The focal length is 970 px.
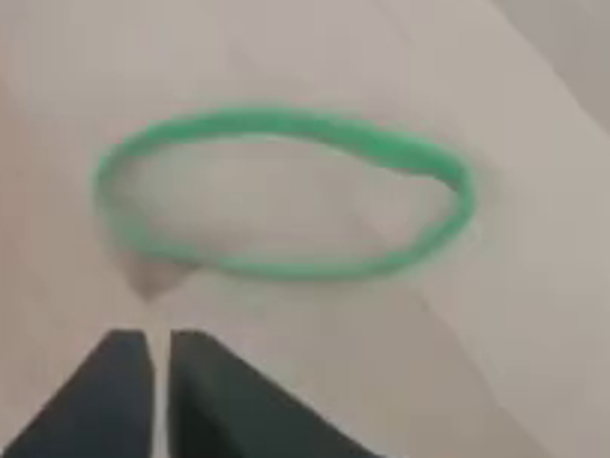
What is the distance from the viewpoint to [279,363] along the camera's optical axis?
0.664ft

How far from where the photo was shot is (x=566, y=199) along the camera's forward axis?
0.205m

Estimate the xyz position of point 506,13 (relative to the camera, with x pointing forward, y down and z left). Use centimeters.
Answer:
(21.0, -4.3, -3.9)

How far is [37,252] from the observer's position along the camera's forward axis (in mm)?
206

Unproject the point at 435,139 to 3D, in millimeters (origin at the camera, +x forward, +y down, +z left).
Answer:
(208, -18, -25)

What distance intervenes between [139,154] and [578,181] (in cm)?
8.7

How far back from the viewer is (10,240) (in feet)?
0.679

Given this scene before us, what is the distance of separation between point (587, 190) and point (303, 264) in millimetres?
56

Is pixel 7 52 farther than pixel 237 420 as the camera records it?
Yes

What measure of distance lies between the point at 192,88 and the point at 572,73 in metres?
0.075

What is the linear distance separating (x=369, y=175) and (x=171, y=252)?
43 mm

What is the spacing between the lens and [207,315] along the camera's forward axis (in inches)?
8.03

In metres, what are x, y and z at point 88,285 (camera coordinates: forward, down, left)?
(0.205, 0.012, 0.047)

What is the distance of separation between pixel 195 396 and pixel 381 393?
4.30 inches

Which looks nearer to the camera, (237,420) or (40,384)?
(237,420)

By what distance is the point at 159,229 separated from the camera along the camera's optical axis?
0.677 ft

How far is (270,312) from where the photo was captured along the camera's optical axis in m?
0.204

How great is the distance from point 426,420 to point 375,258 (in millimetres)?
33

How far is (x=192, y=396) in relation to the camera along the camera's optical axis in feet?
0.319

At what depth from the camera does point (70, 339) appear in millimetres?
204
